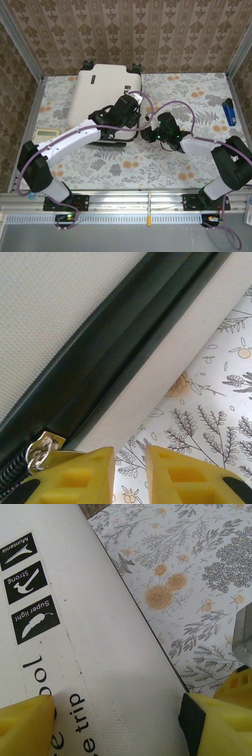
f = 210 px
the lettering at 76,713 depth estimate - 11.1 cm
sensor-to-luggage at 119,640 distance - 12.6 cm
sensor-to-point 105,614 distance - 13.2 cm
point 119,683 depth (from camera) - 11.5 cm
nearer item, point 191,636 vs point 218,713 - point 218,713
further back: point 0,542 or point 232,565 - point 232,565
